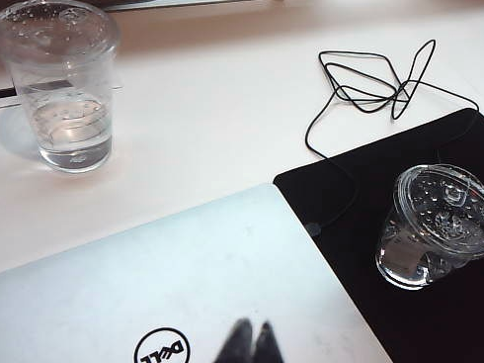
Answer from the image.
- Left or right of the claw is the cup at 54,44?
- Left.
- L/R offset to the laptop at 126,313 from the tips? Answer in centimeters. No need to be exact.
- Left 13 centimeters.
- would 10 centimeters of forward travel leave the gripper short of the laptop at 126,313
- Yes.
